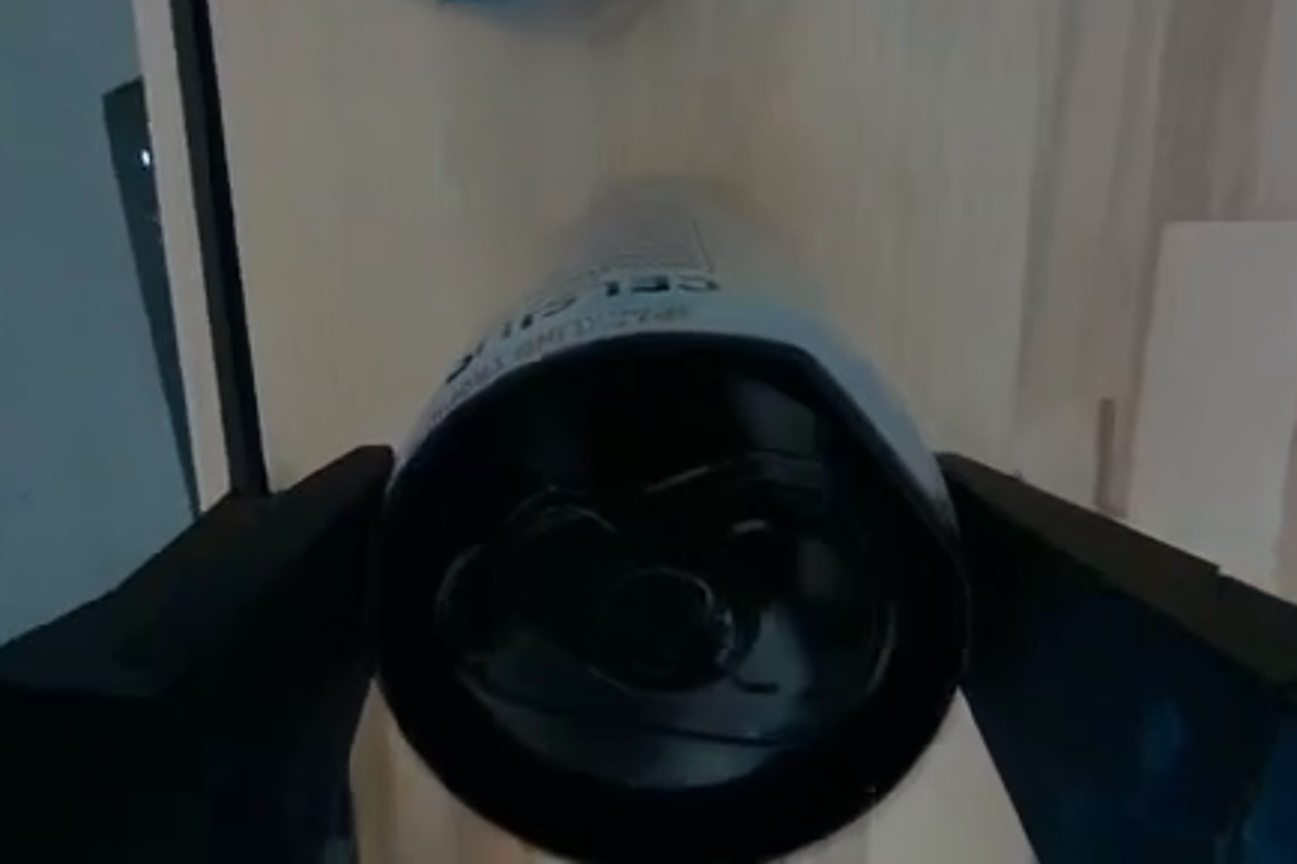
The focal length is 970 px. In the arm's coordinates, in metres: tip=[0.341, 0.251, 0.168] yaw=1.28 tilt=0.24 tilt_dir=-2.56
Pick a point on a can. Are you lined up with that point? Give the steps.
Can: pixel (670, 578)
Spot straight below the gripper: (685, 504)
Gap right in the image ≈ 0.001 m
Gap up in the image ≈ 0.002 m
Image right, in the arm's axes = (cos(yaw), sin(yaw)) = (cos(1.28), sin(1.28)) = (0.287, 0.958)
Image up, in the arm's axes = (-sin(yaw), cos(yaw)) = (-0.958, 0.287)
Move = gap right × image right + gap up × image up = 0.001 × (0.287, 0.958) + 0.002 × (-0.958, 0.287) = (-0.002, 0.002) m
Goal = tip + move = (0.341, 0.251) + (-0.002, 0.002) = (0.339, 0.253) m
Length of the move = √((-0.002)² + 0.002²) = 0.003 m
Lined up (within 0.02 m)? 0.003 < 0.02, so yes
